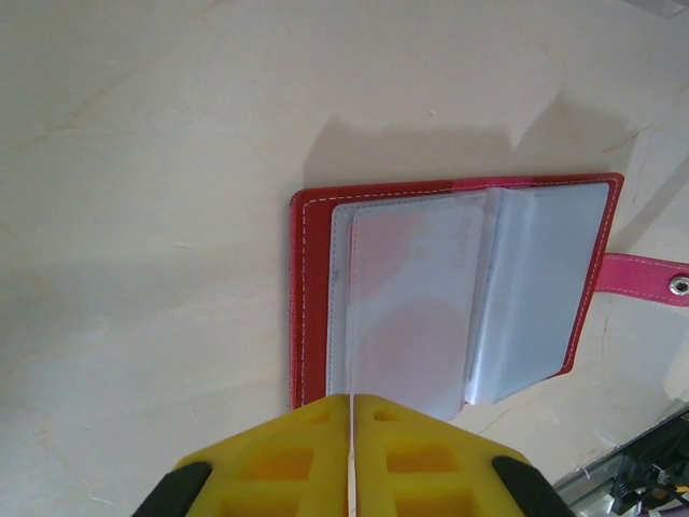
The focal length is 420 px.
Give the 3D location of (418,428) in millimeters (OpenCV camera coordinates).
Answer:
(13, 30, 74)

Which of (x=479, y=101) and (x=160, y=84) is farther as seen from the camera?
(x=479, y=101)

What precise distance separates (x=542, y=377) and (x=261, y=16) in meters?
0.190

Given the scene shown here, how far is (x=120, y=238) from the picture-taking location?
0.101 meters

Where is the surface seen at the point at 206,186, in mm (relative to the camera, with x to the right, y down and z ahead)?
(-35, -18, 107)

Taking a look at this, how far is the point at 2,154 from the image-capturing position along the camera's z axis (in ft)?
0.279

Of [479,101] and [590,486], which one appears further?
[590,486]

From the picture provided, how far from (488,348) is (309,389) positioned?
7.9cm

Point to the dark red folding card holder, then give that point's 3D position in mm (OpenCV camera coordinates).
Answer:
(307, 292), at (-11, 10, 125)

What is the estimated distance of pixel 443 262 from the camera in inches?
5.69

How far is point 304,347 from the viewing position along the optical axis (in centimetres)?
13.1

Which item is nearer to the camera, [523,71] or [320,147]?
[320,147]

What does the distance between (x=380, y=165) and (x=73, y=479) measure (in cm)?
12.4

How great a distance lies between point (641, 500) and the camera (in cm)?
35.3

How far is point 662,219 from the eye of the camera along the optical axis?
0.228m

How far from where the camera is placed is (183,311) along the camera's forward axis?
0.115 m

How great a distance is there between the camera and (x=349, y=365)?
0.462ft

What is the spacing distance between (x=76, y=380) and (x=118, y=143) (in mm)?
61
